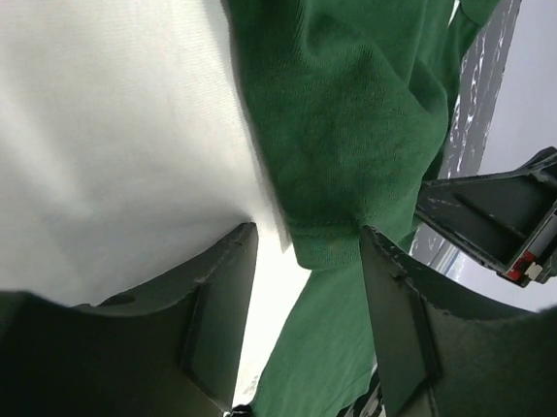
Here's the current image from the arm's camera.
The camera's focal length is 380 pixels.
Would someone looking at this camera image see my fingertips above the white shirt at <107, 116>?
No.
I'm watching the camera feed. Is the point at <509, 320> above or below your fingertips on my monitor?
Below.
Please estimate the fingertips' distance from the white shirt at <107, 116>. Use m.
0.085 m.
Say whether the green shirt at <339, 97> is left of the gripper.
No.
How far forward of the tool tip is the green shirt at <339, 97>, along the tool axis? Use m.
0.028 m.
